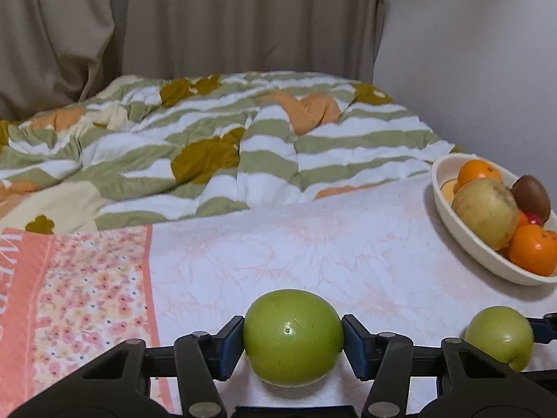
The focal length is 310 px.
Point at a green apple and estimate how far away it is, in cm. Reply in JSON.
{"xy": [293, 336], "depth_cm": 12.8}
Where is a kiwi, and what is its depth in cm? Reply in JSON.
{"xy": [530, 194], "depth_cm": 28.3}
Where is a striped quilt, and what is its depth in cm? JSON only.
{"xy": [148, 150], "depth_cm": 60.6}
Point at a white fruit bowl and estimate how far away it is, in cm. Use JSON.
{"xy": [447, 167], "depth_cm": 31.5}
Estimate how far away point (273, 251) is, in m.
0.243
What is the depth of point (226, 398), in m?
0.167
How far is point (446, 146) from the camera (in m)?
0.741
